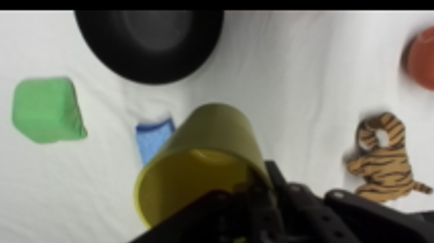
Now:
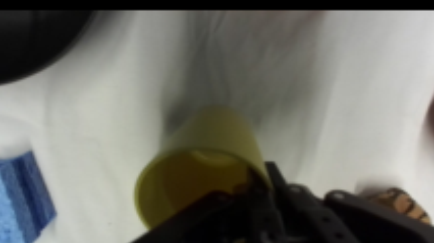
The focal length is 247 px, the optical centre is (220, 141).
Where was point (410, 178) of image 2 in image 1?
[393, 107]
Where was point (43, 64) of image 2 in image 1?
[196, 70]
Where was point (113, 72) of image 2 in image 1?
[210, 69]
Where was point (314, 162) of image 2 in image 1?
[328, 104]
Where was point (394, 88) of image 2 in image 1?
[372, 52]
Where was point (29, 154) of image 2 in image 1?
[170, 119]
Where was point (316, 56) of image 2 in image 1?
[321, 41]
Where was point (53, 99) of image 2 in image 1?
[181, 88]
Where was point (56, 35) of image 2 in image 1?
[187, 55]
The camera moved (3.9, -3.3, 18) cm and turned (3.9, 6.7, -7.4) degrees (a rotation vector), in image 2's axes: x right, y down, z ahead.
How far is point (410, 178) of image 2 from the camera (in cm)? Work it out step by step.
In image 1: (393, 107)
Lens distortion: small
Without the rotation = (393, 107) rotated by (-3.9, -6.7, 7.4) degrees = (354, 145)
Parallax in x = 354 - 410 = -56 px
Pixels from centre = 354 - 220 = 134 px
Depth = (focal length * move right - pixels from centre * move ahead) / parallax = (247 * 3.9 - 134 * 18) / (-56) = (963.3 - 2412) / (-56) = -1448.7 / (-56) = 25.9 cm
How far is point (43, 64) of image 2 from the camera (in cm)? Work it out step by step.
In image 1: (196, 70)
Lens distortion: small
Without the rotation = (196, 70) rotated by (-3.9, -6.7, 7.4) degrees = (175, 83)
Parallax in x = 175 - 43 = 132 px
Pixels from centre = 175 - 220 = -45 px
Depth = (focal length * move right - pixels from centre * move ahead) / parallax = (247 * 3.9 - (-45) * 18) / 132 = (963.3 - (-810)) / 132 = 1773.3 / 132 = 13.4 cm
